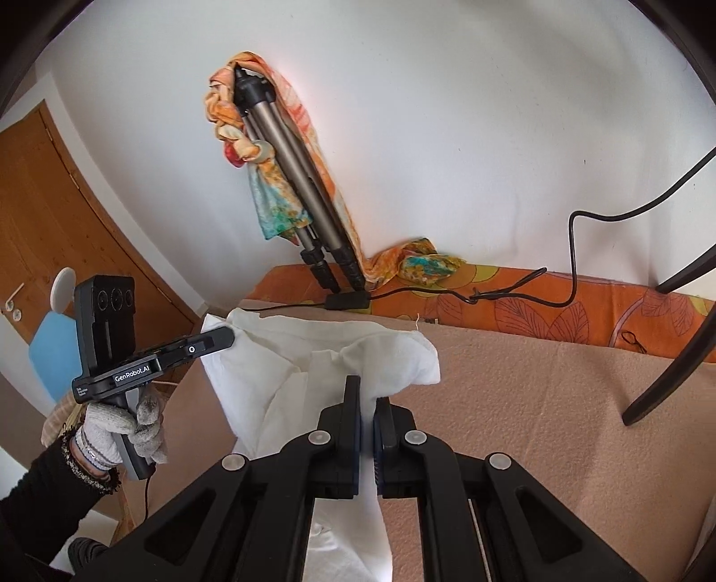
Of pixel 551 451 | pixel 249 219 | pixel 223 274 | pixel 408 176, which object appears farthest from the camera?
pixel 223 274

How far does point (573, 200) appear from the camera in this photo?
17.9 cm

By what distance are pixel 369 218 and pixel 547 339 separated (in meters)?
0.249

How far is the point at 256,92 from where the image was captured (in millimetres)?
200

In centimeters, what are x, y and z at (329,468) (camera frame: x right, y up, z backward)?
(-0.9, -4.4, -6.7)

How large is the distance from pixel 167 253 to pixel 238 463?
160.6 centimetres

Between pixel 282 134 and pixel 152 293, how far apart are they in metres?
1.590

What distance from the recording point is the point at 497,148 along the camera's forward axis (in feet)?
0.617

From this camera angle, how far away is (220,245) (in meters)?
0.694

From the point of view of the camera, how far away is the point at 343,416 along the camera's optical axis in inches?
3.51

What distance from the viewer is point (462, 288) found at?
295 millimetres

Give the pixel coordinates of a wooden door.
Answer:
[58, 215]

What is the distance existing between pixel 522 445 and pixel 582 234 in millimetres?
202

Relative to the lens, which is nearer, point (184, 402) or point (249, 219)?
point (184, 402)

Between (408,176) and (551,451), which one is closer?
(551,451)

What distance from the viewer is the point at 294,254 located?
52.8cm

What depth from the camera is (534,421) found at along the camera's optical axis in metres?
0.167

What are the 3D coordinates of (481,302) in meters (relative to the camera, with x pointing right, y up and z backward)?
(0.127, 0.008, -0.270)
